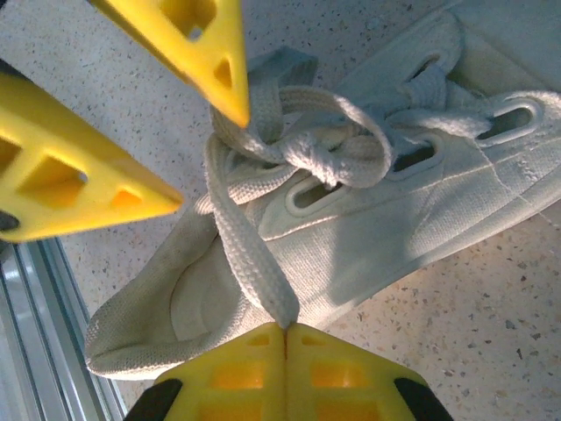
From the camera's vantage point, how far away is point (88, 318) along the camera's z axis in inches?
10.30

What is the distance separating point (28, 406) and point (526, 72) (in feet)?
1.274

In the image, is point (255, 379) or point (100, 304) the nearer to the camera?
point (255, 379)

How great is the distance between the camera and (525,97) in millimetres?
110

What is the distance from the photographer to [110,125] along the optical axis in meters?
0.279

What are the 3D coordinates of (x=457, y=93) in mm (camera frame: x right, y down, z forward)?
(63, -43, 123)

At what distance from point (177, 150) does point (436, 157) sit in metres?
0.182

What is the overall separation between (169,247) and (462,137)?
11.5cm

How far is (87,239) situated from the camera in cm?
27.3

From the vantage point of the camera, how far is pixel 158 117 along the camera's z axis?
257mm

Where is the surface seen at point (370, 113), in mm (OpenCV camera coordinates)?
(31, -35, 119)

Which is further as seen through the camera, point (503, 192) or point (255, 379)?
point (503, 192)

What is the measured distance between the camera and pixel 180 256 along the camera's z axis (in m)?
0.138

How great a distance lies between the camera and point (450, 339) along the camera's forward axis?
0.158 meters

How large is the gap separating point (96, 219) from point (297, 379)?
58 millimetres

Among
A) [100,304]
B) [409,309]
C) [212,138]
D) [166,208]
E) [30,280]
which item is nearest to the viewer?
[166,208]

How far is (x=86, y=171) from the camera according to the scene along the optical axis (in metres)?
0.075
